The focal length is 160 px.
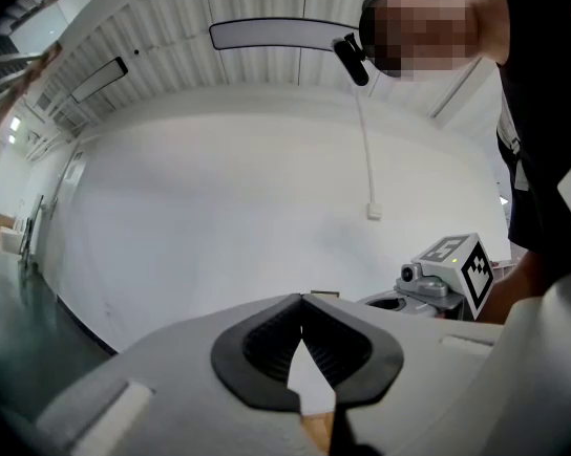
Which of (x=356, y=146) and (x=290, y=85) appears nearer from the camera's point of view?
(x=356, y=146)

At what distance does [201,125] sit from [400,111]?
82.16 inches

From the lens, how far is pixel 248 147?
111.2cm

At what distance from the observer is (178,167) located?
1104 mm

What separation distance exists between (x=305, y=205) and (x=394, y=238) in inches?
24.75

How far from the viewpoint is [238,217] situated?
97.7 centimetres

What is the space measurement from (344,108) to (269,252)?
4.833 feet

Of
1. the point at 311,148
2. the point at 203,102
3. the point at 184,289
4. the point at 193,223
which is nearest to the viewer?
the point at 184,289

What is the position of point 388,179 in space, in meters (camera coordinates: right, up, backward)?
(0.775, 0.360, -1.009)

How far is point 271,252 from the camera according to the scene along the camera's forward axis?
91.7 cm

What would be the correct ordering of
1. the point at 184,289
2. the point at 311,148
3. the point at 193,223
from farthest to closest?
the point at 311,148
the point at 193,223
the point at 184,289

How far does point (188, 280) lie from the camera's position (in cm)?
89.4

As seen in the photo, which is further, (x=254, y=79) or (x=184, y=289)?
(x=254, y=79)

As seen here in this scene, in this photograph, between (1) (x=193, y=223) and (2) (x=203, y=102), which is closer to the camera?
(1) (x=193, y=223)

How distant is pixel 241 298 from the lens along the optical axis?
33.77 inches

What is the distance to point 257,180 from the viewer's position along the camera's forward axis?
3.391 feet

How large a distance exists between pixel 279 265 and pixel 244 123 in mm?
1198

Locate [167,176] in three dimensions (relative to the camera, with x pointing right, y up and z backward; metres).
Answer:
(-0.958, 0.397, -1.089)

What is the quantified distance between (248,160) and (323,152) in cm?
56.3

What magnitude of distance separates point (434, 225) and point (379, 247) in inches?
21.73

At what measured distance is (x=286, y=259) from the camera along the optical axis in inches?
35.57

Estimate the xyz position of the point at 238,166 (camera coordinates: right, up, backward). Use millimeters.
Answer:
(-341, 442, -1072)

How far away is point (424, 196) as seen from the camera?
96.9 centimetres
